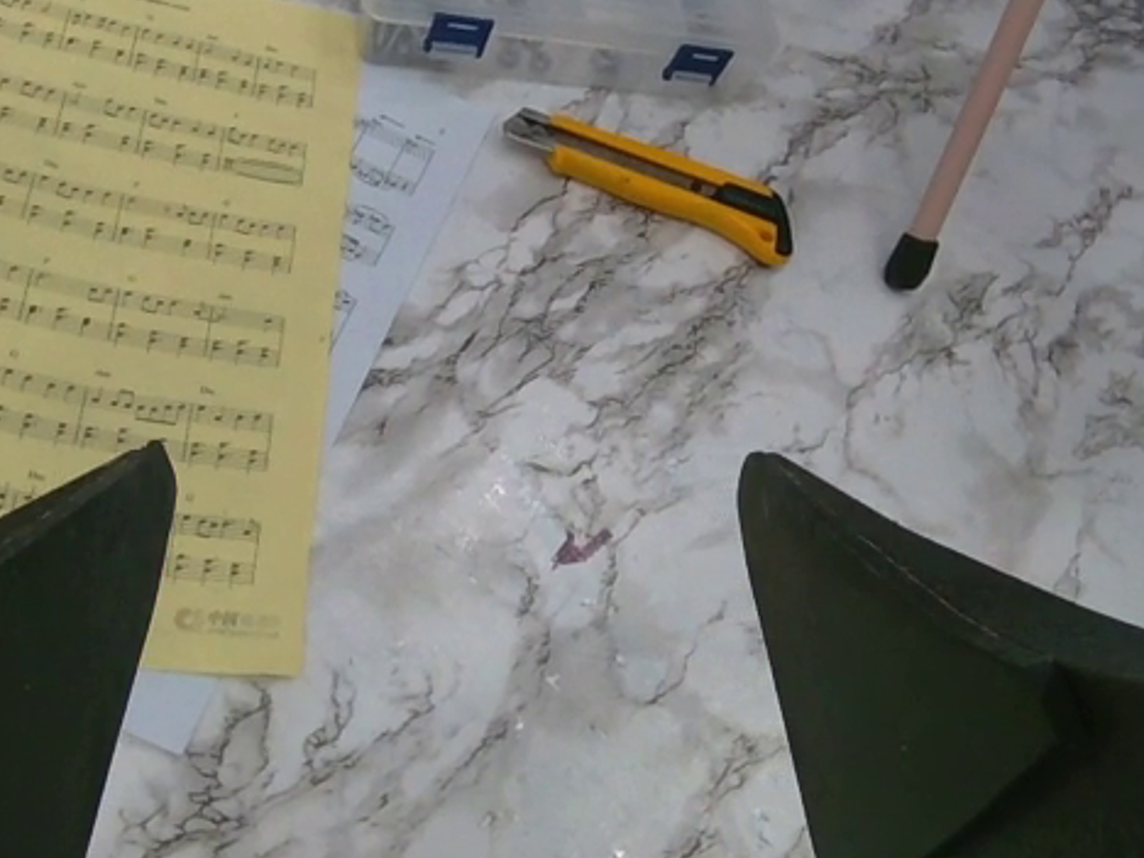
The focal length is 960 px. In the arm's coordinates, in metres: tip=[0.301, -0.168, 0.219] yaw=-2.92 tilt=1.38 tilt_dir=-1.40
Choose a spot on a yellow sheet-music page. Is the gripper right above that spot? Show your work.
Yellow sheet-music page: at (30, 169)
Where the gripper would land: (314, 690)
Error right in the image ≈ -0.125 m
Error up in the image ≈ 0.180 m
Image right, in the arm's axes = (cos(yaw), sin(yaw)) = (cos(-2.92), sin(-2.92)) = (-0.976, -0.220)
Image up, in the arm's axes = (-sin(yaw), cos(yaw)) = (0.220, -0.976)
Move = error right × image right + error up × image up = -0.125 × (-0.976, -0.220) + 0.180 × (0.220, -0.976) = (0.162, -0.148) m
Goal = tip + move = (0.301, -0.168) + (0.162, -0.148) = (0.463, -0.316) m
Length of the move = √(0.162² + (-0.148)²) = 0.219 m
Lined up (within 0.02 m)? 0.219 ≥ 0.02, so no
